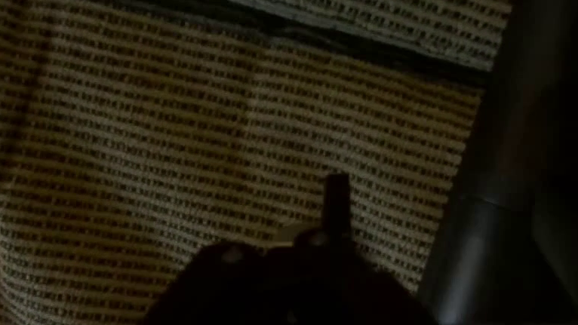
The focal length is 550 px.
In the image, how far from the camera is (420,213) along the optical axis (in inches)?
8.04

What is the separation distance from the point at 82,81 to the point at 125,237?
61mm

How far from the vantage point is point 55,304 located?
22.2 cm

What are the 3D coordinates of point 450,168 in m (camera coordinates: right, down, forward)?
(0.060, 0.002, 0.200)

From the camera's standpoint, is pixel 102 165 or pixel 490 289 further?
pixel 102 165

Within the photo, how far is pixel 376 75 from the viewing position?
203 mm

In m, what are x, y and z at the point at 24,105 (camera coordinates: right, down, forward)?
(-0.097, -0.021, 0.216)

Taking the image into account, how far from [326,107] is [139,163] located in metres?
0.073

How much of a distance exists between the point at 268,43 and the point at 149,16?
1.78 inches

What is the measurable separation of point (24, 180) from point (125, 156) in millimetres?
39

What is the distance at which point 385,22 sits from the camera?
18.4 cm

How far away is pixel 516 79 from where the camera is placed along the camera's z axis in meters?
0.176

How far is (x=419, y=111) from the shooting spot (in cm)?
20.0

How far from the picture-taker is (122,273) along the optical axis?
0.222m

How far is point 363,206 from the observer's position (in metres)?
0.209

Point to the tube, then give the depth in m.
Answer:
[561, 41], 0.167 m

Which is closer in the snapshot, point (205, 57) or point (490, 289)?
point (490, 289)
